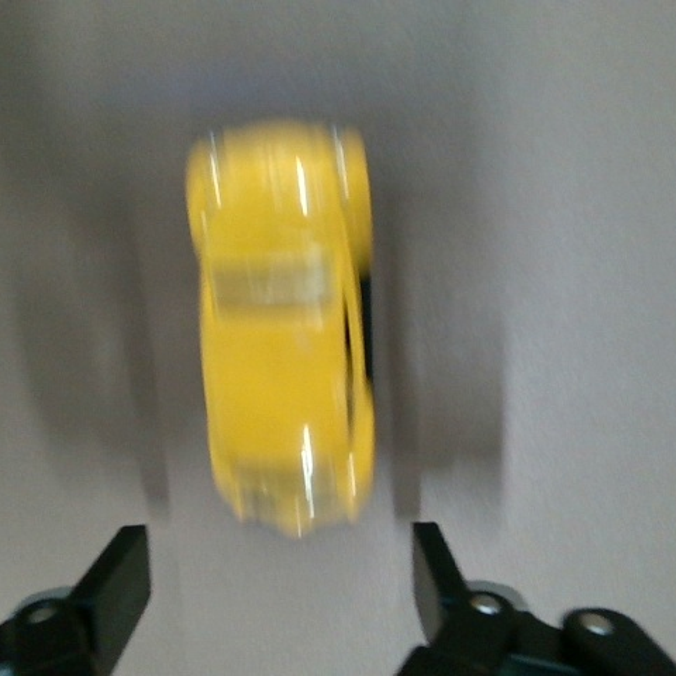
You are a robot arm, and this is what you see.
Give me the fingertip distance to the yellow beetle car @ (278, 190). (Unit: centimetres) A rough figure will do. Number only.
10
